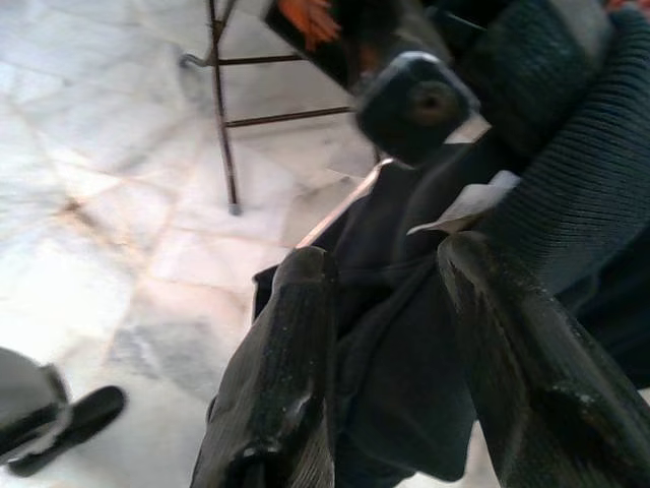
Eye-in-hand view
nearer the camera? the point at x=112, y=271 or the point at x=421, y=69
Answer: That would be the point at x=421, y=69.
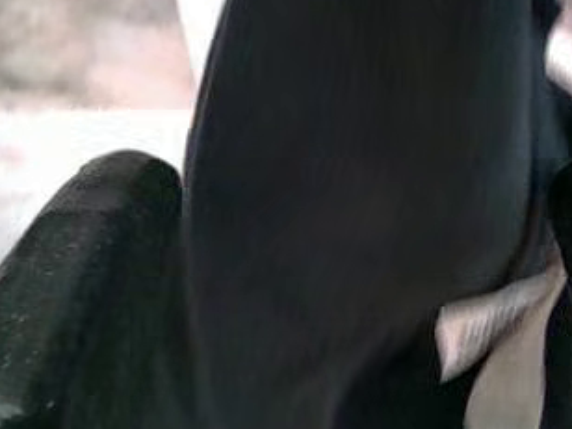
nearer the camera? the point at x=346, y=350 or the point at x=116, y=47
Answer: That would be the point at x=346, y=350.
